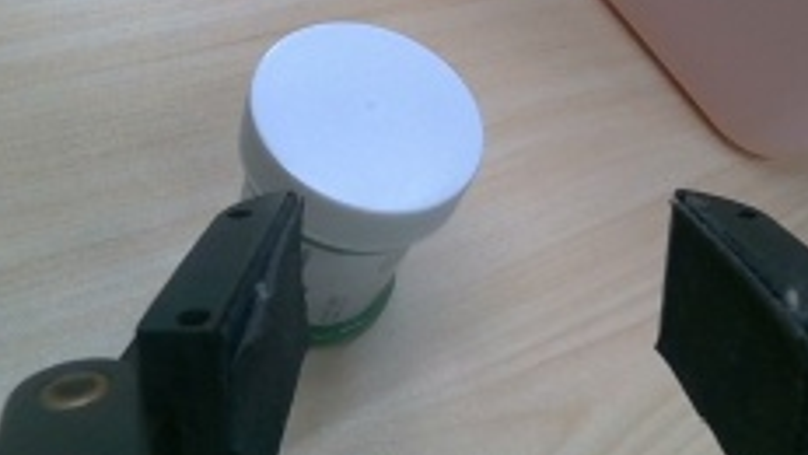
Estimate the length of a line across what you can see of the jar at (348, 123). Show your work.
Real span ≈ 4.1 cm
Opposite edges: (305, 30), (407, 249)
Span in the image = sqrt((407 - 305)^2 + (249 - 30)^2) = 242 px
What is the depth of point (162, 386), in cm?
6.9
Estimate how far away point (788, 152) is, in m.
0.227
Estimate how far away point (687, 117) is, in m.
0.237
